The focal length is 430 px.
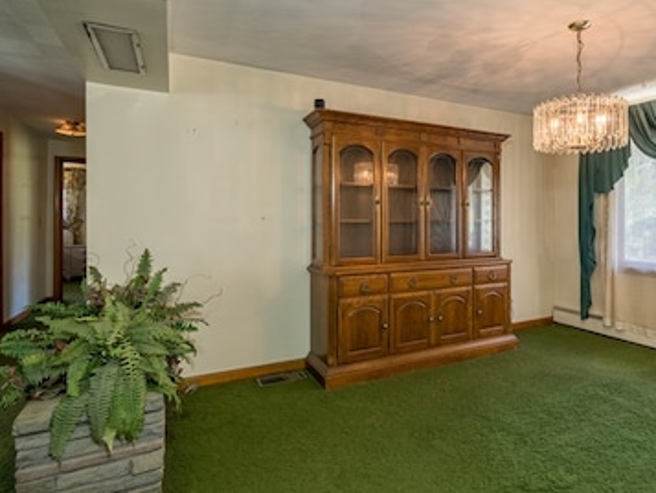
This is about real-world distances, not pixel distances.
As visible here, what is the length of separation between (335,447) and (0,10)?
3.08 metres

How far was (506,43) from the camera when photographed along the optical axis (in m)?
2.71

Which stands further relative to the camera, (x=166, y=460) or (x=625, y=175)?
(x=625, y=175)

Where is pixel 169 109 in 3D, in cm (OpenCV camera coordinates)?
(-109, -102, 345)

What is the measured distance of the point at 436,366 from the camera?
11.7 ft

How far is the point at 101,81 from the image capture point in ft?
10.8

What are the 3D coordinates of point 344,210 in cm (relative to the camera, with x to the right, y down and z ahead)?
(18, -30, 357)

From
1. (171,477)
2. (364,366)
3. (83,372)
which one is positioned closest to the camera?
(83,372)

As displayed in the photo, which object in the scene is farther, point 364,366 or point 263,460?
point 364,366

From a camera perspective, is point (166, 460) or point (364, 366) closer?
point (166, 460)

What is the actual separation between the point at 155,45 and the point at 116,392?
1.75 meters

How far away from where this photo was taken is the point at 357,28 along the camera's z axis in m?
2.69

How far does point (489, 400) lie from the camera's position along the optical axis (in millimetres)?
2873

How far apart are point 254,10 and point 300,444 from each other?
97.0 inches

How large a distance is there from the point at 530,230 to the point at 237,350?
10.9 feet

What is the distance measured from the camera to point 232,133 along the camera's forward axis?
3.58 metres

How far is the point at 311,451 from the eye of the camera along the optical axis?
244 centimetres

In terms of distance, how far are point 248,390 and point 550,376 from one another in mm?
2300

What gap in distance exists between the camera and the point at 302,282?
381 centimetres

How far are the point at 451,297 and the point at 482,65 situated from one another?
1939mm

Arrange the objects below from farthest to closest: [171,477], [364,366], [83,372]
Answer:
[364,366]
[171,477]
[83,372]

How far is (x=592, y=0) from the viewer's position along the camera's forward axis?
2.07m

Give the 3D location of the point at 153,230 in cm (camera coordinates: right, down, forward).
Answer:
(-120, -13, 348)
